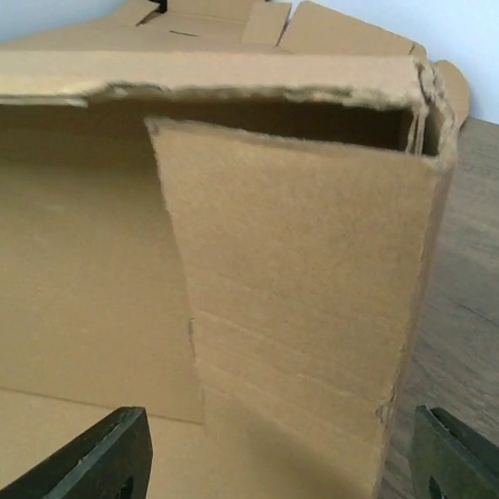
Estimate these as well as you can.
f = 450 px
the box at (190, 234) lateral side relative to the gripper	left
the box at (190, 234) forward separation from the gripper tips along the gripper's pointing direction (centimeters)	2.3
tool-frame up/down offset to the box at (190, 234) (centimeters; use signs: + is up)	+3.7
